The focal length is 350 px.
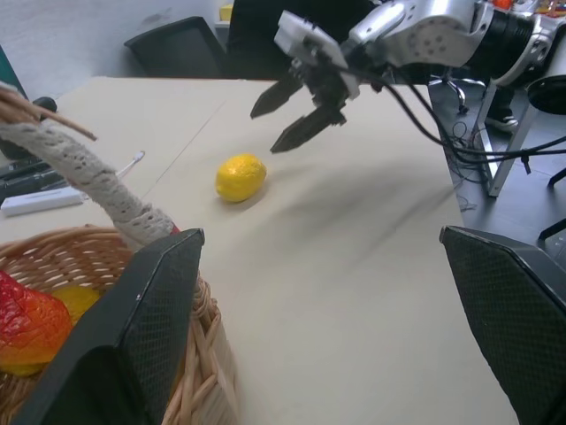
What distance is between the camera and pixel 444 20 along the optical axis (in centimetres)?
30.1

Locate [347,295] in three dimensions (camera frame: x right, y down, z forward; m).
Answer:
(0.058, 0.074, 0.316)

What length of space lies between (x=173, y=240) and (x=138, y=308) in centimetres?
2.9

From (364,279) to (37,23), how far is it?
82.8 cm

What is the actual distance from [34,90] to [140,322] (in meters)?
0.87

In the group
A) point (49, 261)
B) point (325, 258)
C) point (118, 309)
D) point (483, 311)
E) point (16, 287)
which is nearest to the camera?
point (118, 309)

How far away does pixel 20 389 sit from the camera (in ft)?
0.80

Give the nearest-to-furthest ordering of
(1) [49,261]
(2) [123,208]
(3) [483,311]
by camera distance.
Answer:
1. (3) [483,311]
2. (2) [123,208]
3. (1) [49,261]

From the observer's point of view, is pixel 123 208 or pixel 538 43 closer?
pixel 123 208

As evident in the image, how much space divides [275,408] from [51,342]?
0.15 m

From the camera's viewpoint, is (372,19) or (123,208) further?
(372,19)

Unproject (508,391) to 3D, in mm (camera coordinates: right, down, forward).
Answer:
(47, 37, 71)

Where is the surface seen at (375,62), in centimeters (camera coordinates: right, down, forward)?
(9.3, -15.3, 35.0)

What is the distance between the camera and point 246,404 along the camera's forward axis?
0.25m

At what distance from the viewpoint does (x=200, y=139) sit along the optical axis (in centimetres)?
57.2

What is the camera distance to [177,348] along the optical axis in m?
0.08

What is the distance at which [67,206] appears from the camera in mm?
463

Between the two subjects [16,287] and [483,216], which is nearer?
[16,287]

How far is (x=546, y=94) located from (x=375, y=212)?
19.4 centimetres

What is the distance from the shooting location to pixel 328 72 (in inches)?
12.70

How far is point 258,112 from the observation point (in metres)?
0.41

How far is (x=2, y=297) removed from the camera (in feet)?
0.65

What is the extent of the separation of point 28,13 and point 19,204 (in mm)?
482
